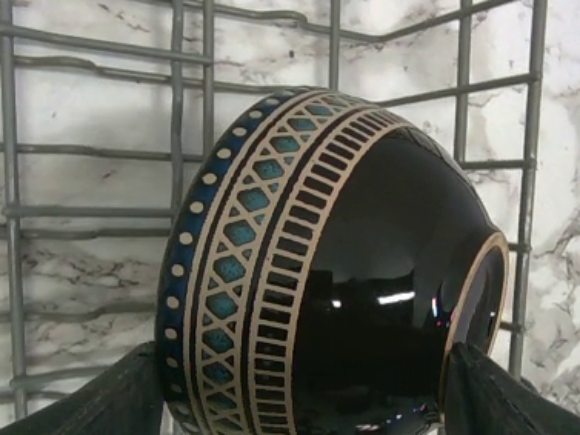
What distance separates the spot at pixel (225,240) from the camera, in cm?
Looks like 12.7 cm.
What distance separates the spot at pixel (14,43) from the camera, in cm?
Looks like 21.7 cm.
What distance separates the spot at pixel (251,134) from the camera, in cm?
Looks like 13.8 cm.
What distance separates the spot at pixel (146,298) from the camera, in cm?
Looks like 24.1 cm.
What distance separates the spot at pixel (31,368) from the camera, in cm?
Looks like 22.0 cm.
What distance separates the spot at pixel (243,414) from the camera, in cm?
Looks like 12.9 cm.
